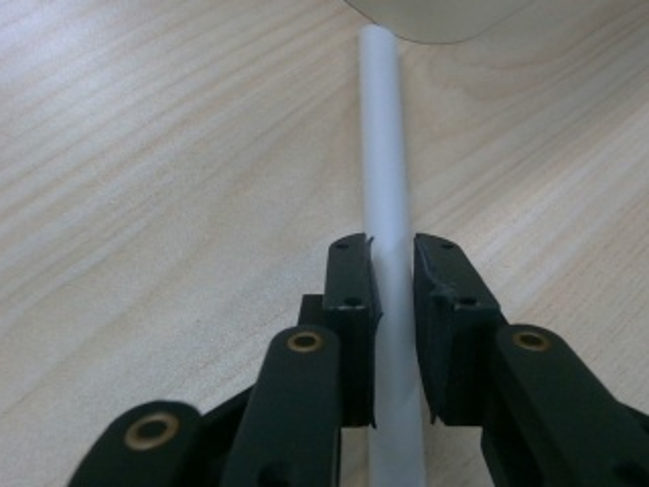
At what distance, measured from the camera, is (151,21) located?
0.509 ft

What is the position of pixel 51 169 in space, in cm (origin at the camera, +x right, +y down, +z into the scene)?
(-7.9, -2.1, 13.3)

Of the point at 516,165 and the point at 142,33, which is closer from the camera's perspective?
the point at 516,165

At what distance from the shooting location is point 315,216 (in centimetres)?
12.5

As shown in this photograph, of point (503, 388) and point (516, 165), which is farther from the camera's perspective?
point (516, 165)

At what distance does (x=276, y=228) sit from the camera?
124 mm

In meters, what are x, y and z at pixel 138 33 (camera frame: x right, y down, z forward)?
(-0.062, -0.071, 0.153)

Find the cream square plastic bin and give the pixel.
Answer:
(428, 19)

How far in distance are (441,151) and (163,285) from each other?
0.09 metres

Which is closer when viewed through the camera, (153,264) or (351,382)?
(351,382)

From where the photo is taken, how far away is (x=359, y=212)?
4.57 inches

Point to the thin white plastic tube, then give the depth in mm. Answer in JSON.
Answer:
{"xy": [380, 153], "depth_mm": 118}

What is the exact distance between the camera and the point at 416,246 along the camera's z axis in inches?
3.73

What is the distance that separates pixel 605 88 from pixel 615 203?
0.144 feet

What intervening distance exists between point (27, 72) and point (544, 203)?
0.17 meters

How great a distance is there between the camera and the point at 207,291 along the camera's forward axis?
0.386ft

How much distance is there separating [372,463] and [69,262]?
0.09 meters

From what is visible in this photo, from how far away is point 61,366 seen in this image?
11.2 centimetres

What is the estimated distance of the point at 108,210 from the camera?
0.13 m
